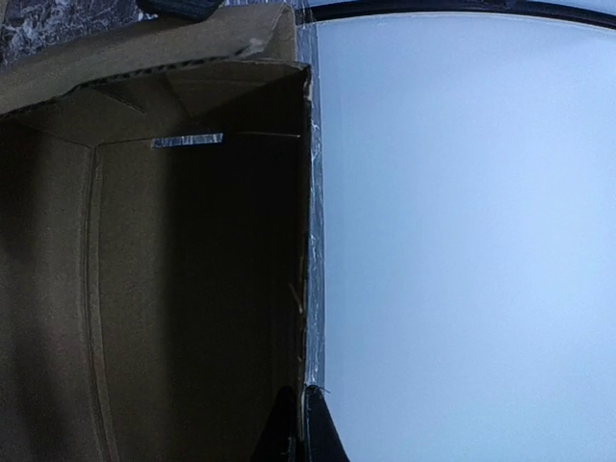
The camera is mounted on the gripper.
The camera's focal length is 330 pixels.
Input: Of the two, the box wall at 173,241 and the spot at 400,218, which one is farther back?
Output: The spot at 400,218 lies farther out.
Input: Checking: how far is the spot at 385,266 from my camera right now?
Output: It's 634 millimeters away.
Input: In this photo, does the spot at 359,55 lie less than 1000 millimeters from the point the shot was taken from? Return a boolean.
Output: True
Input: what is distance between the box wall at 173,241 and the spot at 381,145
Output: Just about 575 millimeters.
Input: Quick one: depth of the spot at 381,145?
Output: Close to 640 millimeters.
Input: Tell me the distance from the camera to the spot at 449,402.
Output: That's 592 millimeters.
